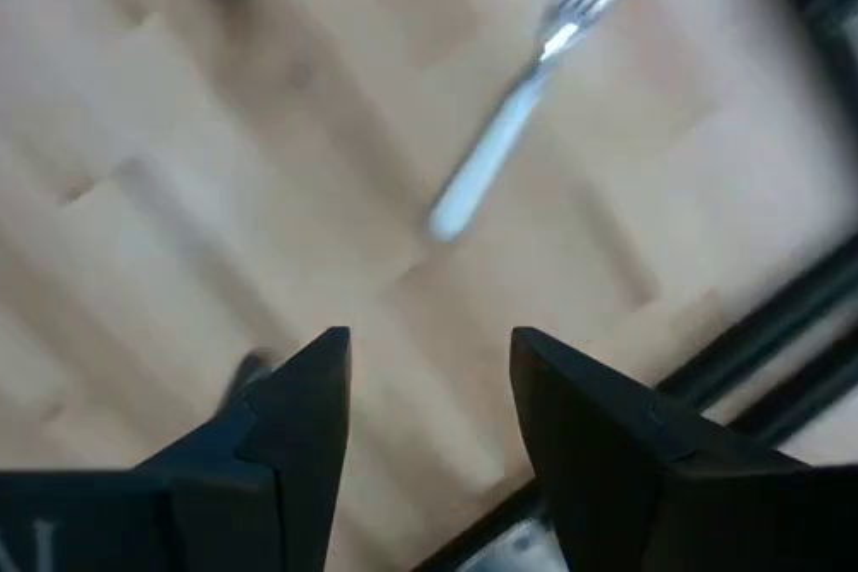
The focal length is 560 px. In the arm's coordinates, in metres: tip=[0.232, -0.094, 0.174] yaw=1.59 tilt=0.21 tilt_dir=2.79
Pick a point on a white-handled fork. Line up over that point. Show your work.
White-handled fork: pixel (501, 115)
Spot straight below the gripper: (385, 242)
Gap right in the image ≈ 0.060 m
Gap up in the image ≈ 0.066 m
Image right, in the arm's axes = (cos(yaw), sin(yaw)) = (cos(1.59), sin(1.59)) = (-0.019, 1.000)
Image up, in the arm's axes = (-sin(yaw), cos(yaw)) = (-1.000, -0.019)
Move = gap right · image right + gap up · image up = 0.060 · (-0.019, 1.000) + 0.066 · (-1.000, -0.019) = (-0.067, 0.059) m
Goal = tip + move = (0.232, -0.094) + (-0.067, 0.059) = (0.165, -0.035) m
Distance to move = √((-0.067)² + 0.059²) = 0.089 m
Lined up before moving (within 0.02 m)? 0.089 ≥ 0.02, so no
